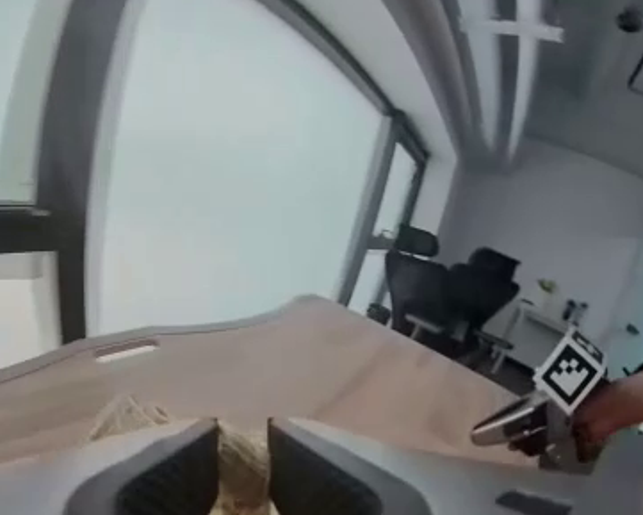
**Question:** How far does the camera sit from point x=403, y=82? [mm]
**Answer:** 1404

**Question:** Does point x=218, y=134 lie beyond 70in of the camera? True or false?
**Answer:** false

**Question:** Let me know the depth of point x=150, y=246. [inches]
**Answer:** 28

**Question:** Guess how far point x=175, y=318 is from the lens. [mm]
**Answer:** 869

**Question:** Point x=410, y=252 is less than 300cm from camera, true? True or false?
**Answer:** true

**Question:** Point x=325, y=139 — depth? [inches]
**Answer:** 52

